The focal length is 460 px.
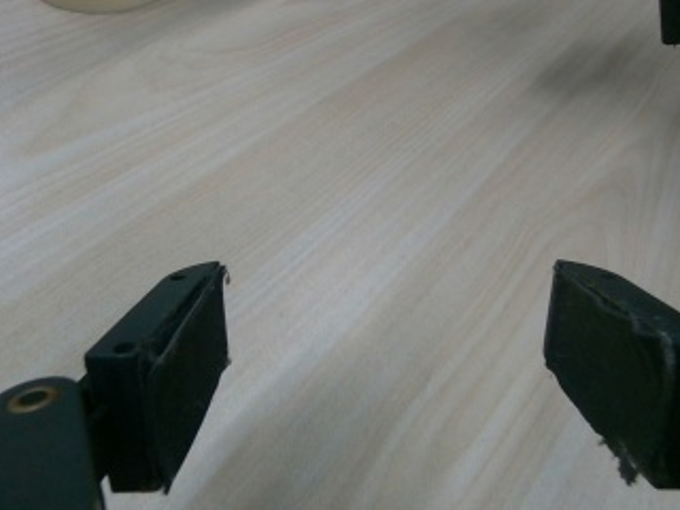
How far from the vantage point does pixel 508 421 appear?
137 mm

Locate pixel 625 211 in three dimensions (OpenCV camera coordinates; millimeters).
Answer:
(127, -19, 201)

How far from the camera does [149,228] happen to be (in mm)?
159

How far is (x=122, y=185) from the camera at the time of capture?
0.552 feet

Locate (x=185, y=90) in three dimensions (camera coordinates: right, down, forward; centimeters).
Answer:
(-6.8, -7.3, 20.4)

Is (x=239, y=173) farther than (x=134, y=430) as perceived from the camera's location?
Yes

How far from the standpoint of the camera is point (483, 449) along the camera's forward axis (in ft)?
0.431

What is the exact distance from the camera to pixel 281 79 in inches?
8.60

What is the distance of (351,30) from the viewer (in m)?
0.254

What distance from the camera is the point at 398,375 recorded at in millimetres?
142

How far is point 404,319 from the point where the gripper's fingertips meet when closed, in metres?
0.043

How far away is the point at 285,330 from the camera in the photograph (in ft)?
0.474

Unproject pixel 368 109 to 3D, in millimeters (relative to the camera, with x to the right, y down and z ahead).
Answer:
(13, -68, 215)

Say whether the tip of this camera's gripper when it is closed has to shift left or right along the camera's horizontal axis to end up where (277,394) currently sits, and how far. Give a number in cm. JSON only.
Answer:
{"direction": "left", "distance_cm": 3.0}

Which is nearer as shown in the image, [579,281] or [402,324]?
[579,281]

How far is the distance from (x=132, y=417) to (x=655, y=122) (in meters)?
0.289

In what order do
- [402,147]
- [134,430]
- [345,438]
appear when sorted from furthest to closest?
1. [402,147]
2. [345,438]
3. [134,430]

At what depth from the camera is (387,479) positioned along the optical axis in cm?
12.3

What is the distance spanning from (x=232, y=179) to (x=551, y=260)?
127 mm

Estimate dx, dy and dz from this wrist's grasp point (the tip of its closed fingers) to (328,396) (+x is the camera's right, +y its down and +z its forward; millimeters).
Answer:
(-16, 34, 21)

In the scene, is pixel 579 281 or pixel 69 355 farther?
pixel 69 355

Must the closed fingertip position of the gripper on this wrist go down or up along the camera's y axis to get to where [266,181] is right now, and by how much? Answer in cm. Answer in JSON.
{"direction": "up", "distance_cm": 3.6}

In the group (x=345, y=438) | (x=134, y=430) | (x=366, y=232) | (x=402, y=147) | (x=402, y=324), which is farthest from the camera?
(x=402, y=147)

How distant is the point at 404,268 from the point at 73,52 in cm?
17.7

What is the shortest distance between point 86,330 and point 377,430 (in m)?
0.089

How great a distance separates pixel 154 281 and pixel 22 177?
0.065 metres

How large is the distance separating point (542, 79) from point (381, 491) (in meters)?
0.233
